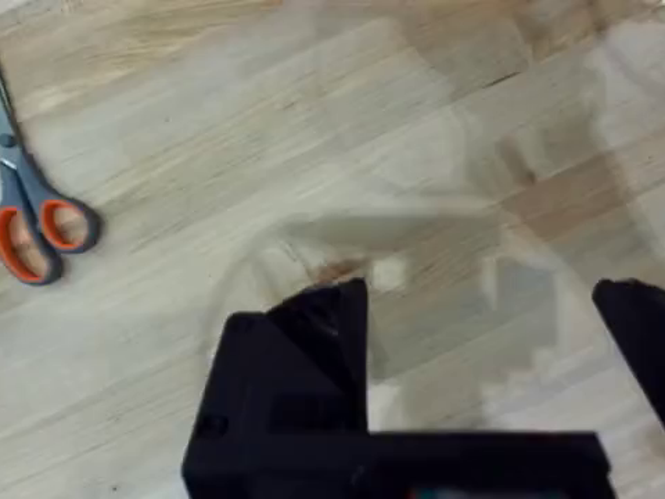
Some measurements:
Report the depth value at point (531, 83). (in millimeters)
408mm
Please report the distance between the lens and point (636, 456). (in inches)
15.2in
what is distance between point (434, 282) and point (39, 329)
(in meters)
0.323m
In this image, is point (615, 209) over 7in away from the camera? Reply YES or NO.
YES
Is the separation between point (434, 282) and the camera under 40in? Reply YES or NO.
YES
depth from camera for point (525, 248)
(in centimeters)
40.1cm
